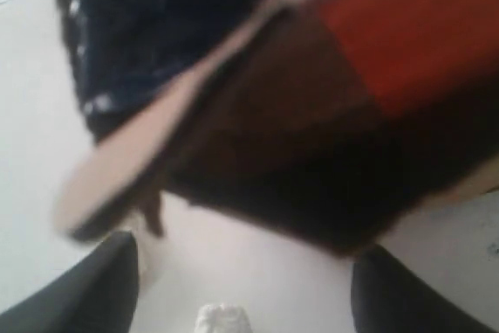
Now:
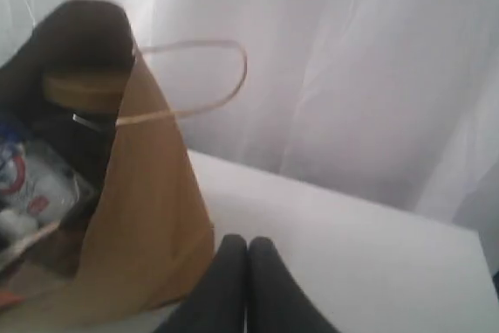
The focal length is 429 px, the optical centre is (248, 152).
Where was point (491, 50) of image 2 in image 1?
out of view
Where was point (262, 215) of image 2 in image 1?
out of view
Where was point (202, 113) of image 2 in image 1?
out of view
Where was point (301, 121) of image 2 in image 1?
out of view
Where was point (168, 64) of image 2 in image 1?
out of view
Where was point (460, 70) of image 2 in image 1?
out of view
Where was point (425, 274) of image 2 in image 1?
out of view
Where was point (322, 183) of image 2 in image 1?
out of view
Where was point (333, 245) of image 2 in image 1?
out of view
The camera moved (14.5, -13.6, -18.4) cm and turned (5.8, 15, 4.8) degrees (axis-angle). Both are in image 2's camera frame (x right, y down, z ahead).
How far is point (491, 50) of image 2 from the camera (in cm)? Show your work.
Match in image 1: out of view, so can't triangulate
Depth by eye ≈ 52.6 cm
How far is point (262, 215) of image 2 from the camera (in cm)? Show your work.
Match in image 1: out of view, so can't triangulate
Depth by eye ≈ 55.2 cm
